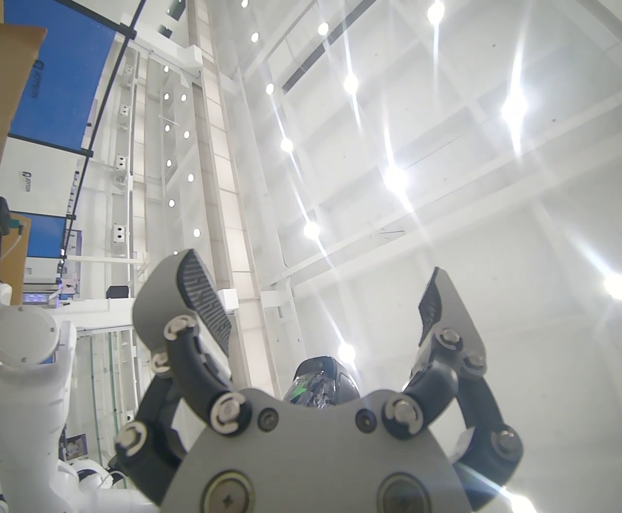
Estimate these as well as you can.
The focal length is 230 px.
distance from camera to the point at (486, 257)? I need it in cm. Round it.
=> 376
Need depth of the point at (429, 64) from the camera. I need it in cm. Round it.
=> 386
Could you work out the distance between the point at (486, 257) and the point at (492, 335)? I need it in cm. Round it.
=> 129
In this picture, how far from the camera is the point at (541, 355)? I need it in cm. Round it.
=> 332
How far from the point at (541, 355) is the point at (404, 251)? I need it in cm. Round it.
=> 263
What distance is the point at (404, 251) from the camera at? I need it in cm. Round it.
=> 428
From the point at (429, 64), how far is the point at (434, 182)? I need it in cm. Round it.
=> 205
